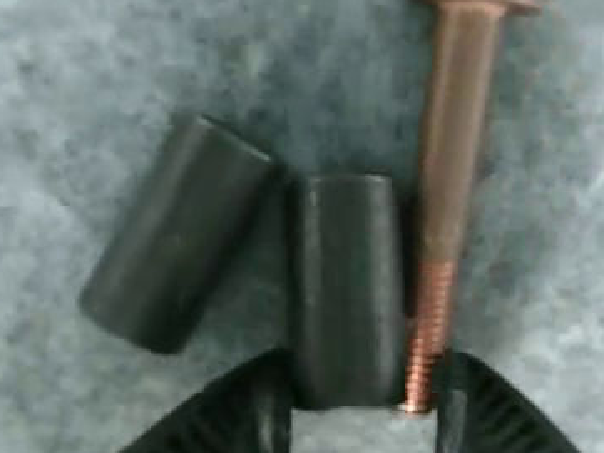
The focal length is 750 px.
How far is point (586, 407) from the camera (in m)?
0.13
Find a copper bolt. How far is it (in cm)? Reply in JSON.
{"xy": [455, 116], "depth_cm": 11.5}
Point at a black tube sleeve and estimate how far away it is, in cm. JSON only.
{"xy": [347, 288], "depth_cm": 10.7}
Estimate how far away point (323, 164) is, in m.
0.12
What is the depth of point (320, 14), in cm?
12.0
